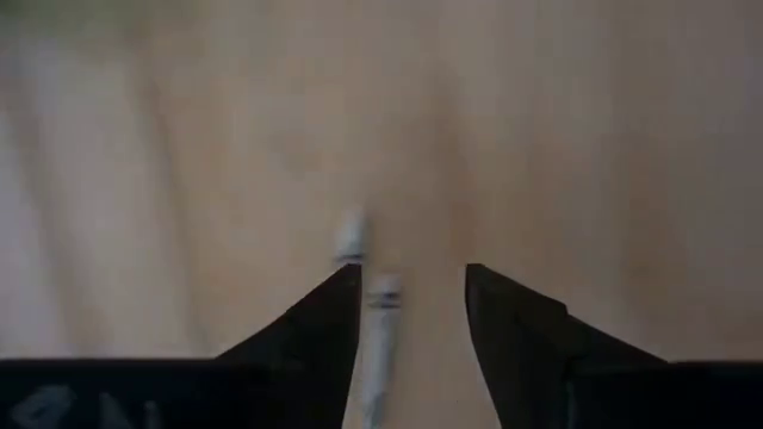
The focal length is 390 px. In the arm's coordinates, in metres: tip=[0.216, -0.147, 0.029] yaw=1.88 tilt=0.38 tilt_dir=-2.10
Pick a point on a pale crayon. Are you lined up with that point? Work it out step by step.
Pale crayon: at (379, 346)
Spot straight below the gripper: (438, 260)
Offset right in the picture ≈ -0.025 m
Offset up in the picture ≈ -0.037 m
Picture right, in the arm's axes = (cos(yaw), sin(yaw)) = (cos(1.88), sin(1.88)) = (-0.304, 0.953)
Picture up, in the arm's axes = (-sin(yaw), cos(yaw)) = (-0.953, -0.304)
Move = offset right × picture right + offset up × picture up = -0.025 × (-0.304, 0.953) + (-0.037) × (-0.953, -0.304) = (0.043, -0.013) m
Goal = tip + move = (0.216, -0.147) + (0.043, -0.013) = (0.259, -0.160) m
Distance to move = √(0.043² + (-0.013)²) = 0.045 m
Lined up (within 0.02 m)? 0.045 ≥ 0.02, so no
